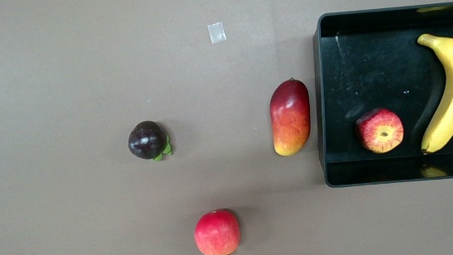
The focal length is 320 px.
the apple located at (379, 127) observed depth = 48cm.
the apple located at (379, 127) width (real) = 7cm.
